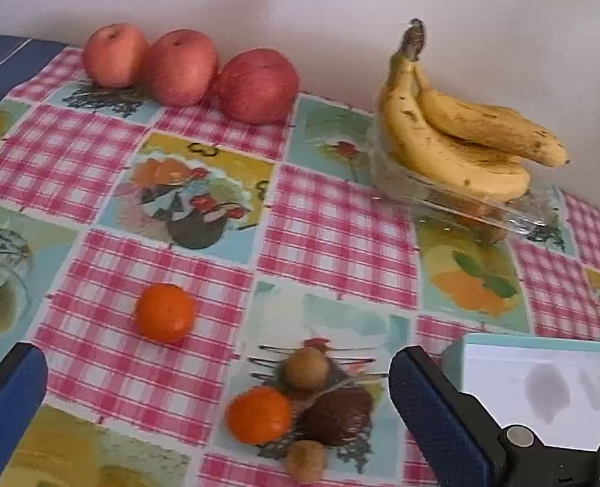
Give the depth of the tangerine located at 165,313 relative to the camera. It's roughly 221 millimetres from the lens.
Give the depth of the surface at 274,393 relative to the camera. It's roughly 209 millimetres from the lens.
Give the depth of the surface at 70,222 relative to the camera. It's roughly 265 millimetres from the lens.
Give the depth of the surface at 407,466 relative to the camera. It's roughly 229 millimetres from the lens.
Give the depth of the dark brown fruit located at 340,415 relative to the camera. It's roughly 213 millimetres from the lens.
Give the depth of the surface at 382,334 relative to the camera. It's roughly 280 millimetres from the lens.
